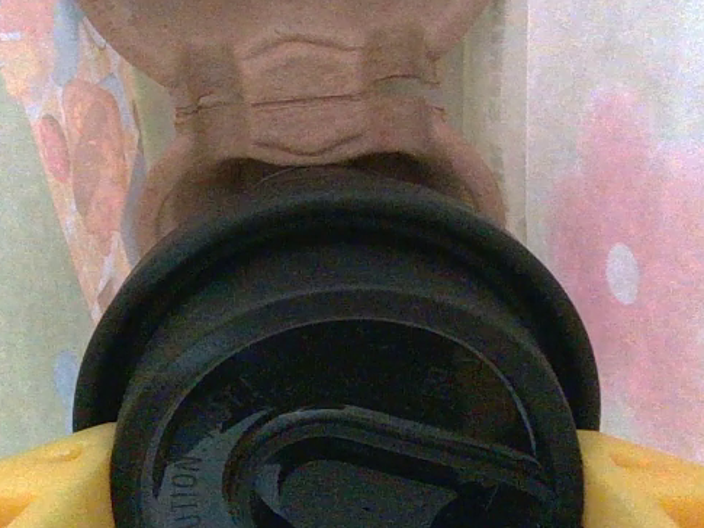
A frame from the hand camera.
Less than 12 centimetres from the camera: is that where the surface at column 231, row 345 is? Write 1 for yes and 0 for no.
1
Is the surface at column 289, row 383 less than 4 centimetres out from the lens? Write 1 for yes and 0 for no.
0
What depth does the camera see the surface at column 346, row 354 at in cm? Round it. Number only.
7
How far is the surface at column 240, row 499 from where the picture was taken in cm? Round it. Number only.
8
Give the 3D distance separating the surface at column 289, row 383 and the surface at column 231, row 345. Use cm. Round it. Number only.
1
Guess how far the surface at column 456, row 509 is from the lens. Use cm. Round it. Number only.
8
